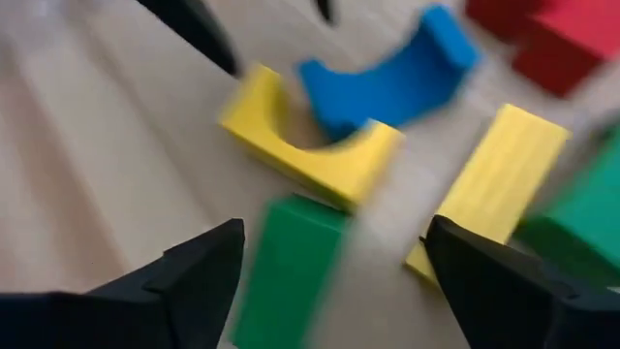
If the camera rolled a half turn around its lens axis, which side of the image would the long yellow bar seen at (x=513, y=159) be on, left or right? left
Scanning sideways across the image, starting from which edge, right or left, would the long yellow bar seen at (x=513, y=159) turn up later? left
